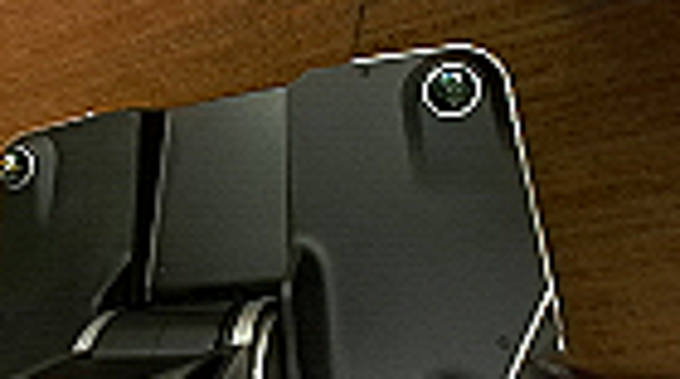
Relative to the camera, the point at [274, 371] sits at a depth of 36cm.
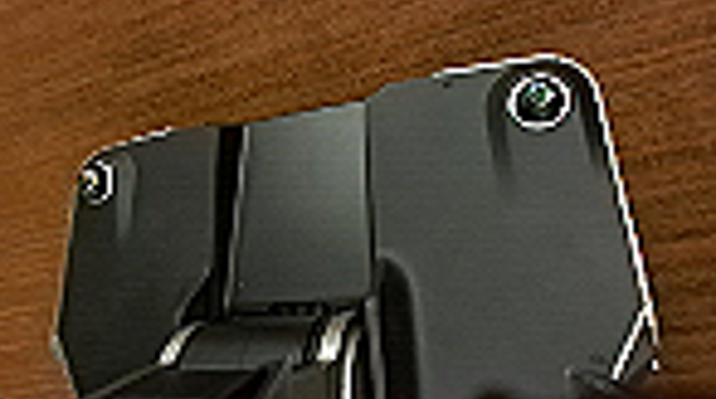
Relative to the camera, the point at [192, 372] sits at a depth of 37cm.
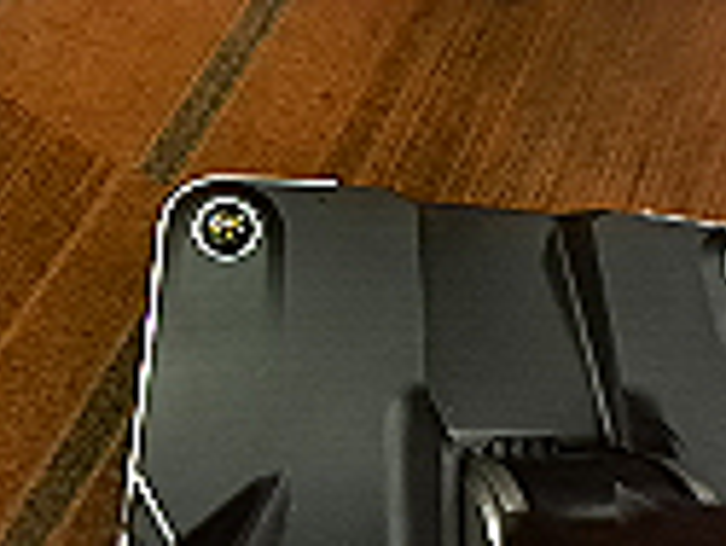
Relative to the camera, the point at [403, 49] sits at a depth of 86cm.
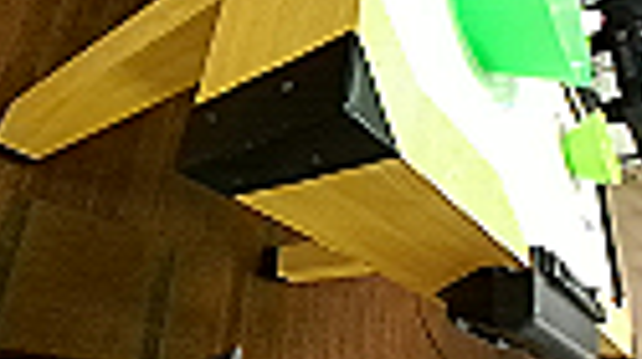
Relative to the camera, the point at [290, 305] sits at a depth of 131cm.
